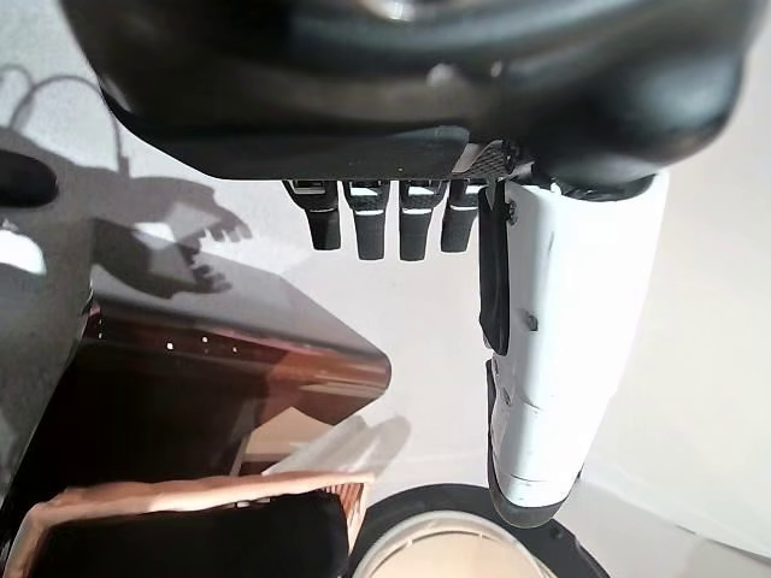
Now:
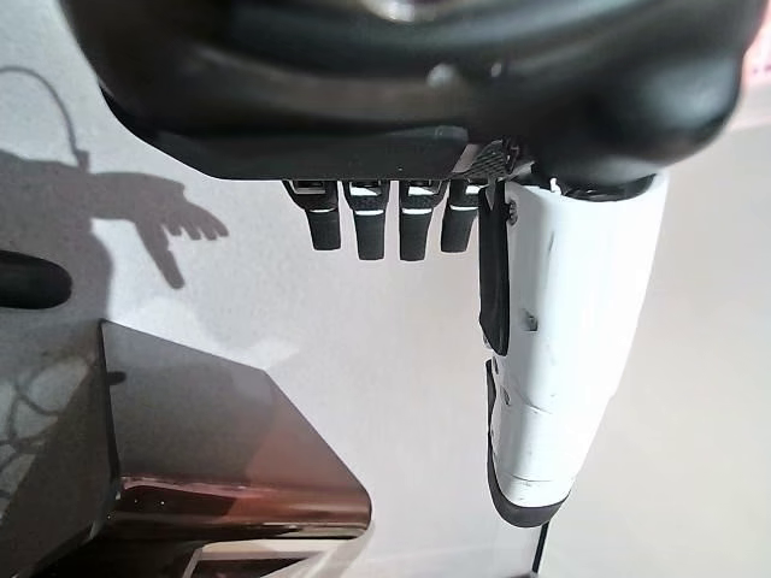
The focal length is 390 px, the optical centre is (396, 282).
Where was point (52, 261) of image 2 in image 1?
[32, 156]
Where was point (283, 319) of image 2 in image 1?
[288, 220]
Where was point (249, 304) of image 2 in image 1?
[250, 203]
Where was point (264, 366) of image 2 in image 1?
[277, 270]
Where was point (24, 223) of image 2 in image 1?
out of view
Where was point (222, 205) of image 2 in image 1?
hidden
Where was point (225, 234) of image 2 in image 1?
hidden
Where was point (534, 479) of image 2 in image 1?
on the gripper
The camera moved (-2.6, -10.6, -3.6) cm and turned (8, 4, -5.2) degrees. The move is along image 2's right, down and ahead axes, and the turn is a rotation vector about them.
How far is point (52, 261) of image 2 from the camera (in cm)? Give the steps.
Same point in image 1: (32, 156)
Lens distortion: small
Corrected for the turn = (32, 156) rotated by (-8, -4, 5.2) degrees = (6, 173)
Disparity in y = 173 − 261 = -88 px
Pixels from centre = 173 − 282 = -109 px
Depth = (focal length × move down − pixels from centre × move ahead) / disparity = (390 × (-10.6) − (-109) × (-3.6)) / (-88) = (-4134 − 392.4) / (-88) = -4526.4 / (-88) = 51.4 cm
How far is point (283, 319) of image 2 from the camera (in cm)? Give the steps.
Same point in image 1: (288, 220)
Lens distortion: small
Corrected for the turn = (288, 220) rotated by (-8, -4, 5.2) degrees = (264, 263)
Disparity in y = 263 − 319 = -56 px
Pixels from centre = 263 − 282 = -19 px
Depth = (focal length × move down − pixels from centre × move ahead) / disparity = (390 × (-10.6) − (-19) × (-3.6)) / (-56) = (-4134 − 68.4) / (-56) = -4202.4 / (-56) = 75.0 cm
